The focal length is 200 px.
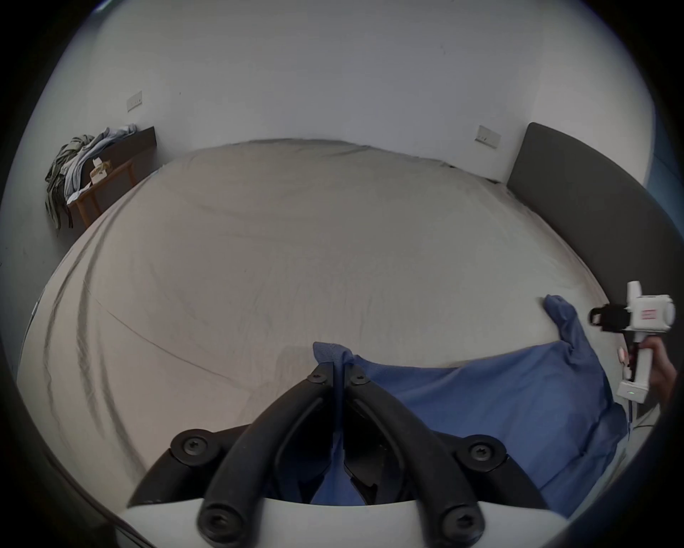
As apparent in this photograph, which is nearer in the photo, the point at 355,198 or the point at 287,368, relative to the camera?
the point at 287,368

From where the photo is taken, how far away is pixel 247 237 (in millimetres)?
312

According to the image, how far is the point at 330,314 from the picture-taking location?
0.231 meters

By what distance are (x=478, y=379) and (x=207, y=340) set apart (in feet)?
1.027

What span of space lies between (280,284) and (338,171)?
461 mm

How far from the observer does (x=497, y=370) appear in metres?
0.188

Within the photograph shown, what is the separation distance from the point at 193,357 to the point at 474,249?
1.633ft

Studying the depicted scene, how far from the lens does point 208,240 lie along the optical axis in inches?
11.75

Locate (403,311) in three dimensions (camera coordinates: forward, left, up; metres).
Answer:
(0.243, -0.076, -0.046)

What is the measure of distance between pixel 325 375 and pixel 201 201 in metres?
0.505

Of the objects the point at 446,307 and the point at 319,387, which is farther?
the point at 446,307

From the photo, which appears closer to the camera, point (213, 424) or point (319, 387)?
point (319, 387)

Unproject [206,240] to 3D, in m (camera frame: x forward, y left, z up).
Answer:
(0.298, 0.234, 0.059)

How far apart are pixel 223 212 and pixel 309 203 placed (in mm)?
184

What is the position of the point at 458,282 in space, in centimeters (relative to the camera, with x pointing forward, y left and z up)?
(29.0, -18.4, -1.1)

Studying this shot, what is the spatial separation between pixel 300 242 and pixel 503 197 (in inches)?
39.37

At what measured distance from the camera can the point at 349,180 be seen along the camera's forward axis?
0.519 m

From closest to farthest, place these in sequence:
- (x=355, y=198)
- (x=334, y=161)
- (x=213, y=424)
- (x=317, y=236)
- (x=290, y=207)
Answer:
(x=213, y=424), (x=317, y=236), (x=290, y=207), (x=355, y=198), (x=334, y=161)

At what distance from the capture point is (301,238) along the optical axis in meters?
0.321

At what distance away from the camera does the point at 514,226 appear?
20.11 inches

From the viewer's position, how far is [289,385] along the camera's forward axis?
171 millimetres

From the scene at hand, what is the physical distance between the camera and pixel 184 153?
804 millimetres

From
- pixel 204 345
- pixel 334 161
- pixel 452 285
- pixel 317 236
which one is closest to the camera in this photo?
pixel 204 345
